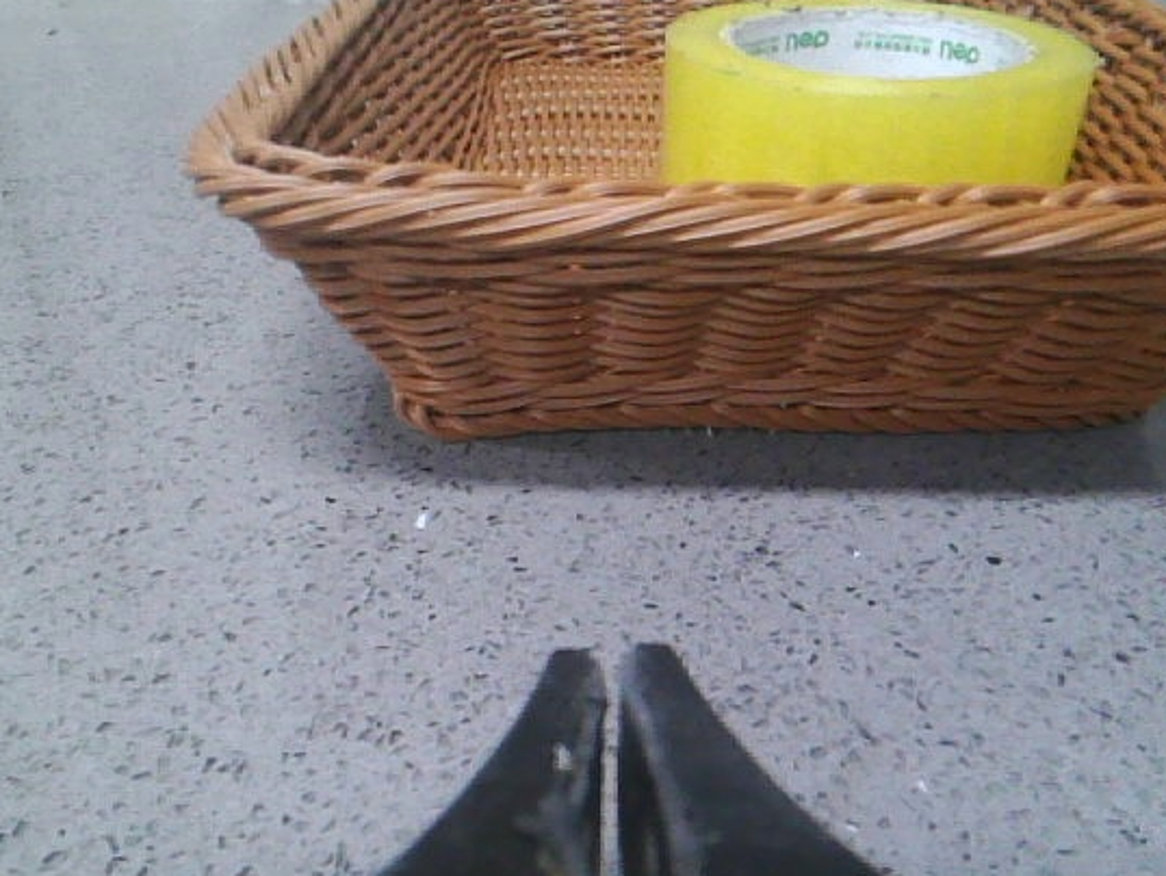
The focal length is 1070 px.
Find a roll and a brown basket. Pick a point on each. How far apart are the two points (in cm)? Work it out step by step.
Roll: pixel (883, 98), depth ≈ 24.3 cm
Brown basket: pixel (737, 321), depth ≈ 20.6 cm
Difference in the image plane ≈ 6.6 cm
Depth difference = 24.3 − 20.6 = 3.7 cm
Distance = √(difference in the image plane² + depth difference²) = √(6.6² + 3.7²) = 7.6 cm
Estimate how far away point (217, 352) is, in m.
0.274
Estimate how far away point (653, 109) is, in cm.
40.6
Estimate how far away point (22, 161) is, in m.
0.386
